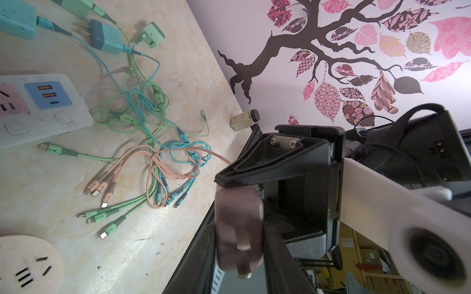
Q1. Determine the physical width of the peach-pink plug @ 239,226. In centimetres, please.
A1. About 2.5 centimetres across.

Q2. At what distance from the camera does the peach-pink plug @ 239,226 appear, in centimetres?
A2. That's 8.6 centimetres.

